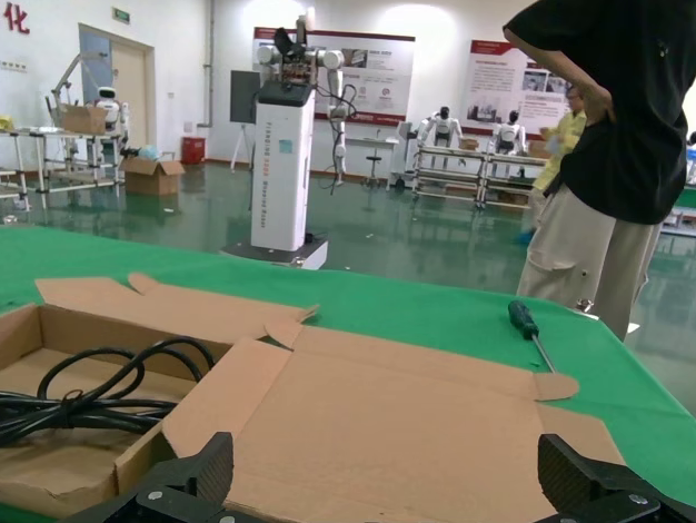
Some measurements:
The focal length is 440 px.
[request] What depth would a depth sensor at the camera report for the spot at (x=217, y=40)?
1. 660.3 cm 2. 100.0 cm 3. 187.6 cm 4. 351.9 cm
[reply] 1
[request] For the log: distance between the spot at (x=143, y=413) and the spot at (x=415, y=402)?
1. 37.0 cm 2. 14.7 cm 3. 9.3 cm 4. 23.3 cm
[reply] 4
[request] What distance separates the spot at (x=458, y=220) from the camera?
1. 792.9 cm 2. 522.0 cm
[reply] 2
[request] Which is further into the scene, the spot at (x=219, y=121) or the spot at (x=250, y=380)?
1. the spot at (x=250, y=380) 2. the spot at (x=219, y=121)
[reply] 2
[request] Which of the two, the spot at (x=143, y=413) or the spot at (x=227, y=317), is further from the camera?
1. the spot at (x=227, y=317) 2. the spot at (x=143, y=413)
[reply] 1
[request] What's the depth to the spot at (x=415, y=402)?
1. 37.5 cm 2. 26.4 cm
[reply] 1
